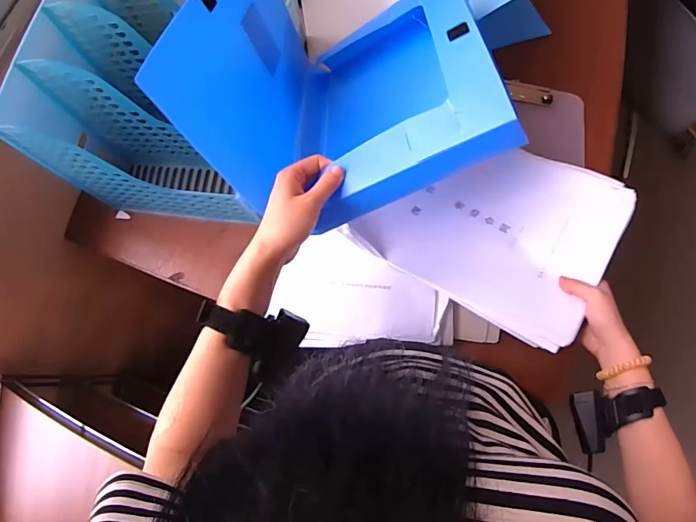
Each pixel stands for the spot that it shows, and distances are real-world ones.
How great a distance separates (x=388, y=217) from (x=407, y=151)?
7.13 inches

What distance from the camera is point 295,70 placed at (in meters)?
0.631

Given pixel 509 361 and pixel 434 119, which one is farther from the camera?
pixel 509 361

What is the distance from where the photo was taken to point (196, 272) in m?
0.690

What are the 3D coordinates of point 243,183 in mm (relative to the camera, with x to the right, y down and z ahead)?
(-106, -76, 474)

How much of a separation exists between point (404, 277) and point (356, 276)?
0.202 feet

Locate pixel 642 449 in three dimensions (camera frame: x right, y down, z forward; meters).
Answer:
(0.279, 0.191, 0.381)

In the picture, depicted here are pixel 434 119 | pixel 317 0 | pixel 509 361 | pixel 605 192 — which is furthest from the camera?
pixel 317 0

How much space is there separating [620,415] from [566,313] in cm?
12.9

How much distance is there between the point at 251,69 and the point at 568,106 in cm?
47.2

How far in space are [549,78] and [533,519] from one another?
0.676 metres

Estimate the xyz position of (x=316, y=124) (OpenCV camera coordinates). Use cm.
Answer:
(-4.5, -17.8, 62.0)

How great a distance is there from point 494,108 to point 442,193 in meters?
0.205

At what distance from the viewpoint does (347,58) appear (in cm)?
66.3

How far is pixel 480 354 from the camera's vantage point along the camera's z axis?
0.611 meters

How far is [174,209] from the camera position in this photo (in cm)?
67.1

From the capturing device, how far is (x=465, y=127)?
408 mm

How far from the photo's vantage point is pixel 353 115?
632mm

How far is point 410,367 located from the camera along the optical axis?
1.225ft

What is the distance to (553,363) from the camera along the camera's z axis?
24.14 inches

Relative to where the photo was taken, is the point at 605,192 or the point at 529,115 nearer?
the point at 605,192

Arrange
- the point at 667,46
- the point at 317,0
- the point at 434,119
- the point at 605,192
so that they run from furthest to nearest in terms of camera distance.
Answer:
the point at 667,46
the point at 317,0
the point at 605,192
the point at 434,119

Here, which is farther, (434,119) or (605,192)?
(605,192)
